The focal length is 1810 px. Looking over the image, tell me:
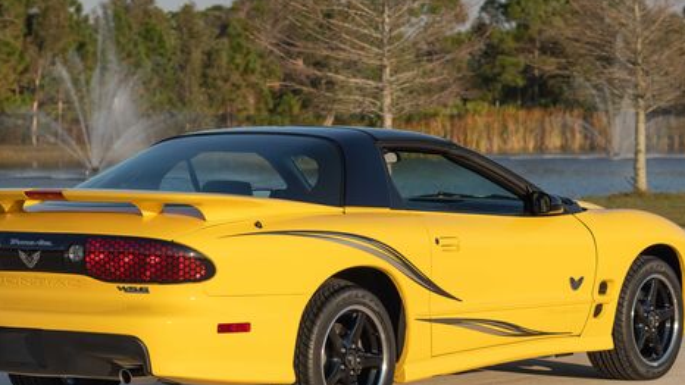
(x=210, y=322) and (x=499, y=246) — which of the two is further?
(x=499, y=246)

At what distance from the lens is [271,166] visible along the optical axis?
879 cm

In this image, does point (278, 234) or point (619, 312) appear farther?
point (619, 312)

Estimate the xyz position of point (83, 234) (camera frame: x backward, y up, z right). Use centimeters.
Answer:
(-781, -18, -112)

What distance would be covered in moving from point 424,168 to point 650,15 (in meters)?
15.6

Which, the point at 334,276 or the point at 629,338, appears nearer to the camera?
the point at 334,276

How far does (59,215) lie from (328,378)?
4.68ft

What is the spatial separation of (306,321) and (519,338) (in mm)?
1699

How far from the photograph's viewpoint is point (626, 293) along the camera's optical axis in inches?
393

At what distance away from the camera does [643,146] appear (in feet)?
144

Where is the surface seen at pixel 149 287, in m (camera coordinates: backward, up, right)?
(-7.63, -0.40, -0.82)

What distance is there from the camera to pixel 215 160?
1095 cm

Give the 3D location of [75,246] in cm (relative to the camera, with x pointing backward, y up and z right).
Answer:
(-780, -23, -115)

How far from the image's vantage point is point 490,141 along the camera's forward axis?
2586 inches

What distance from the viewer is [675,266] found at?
34.6 ft

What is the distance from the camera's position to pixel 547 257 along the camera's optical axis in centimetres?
949

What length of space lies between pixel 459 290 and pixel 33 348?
2.18 metres

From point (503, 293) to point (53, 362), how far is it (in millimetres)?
2485

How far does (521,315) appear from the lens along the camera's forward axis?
9.32 meters

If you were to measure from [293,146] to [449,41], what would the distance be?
116 ft

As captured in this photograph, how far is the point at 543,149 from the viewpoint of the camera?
68992 millimetres
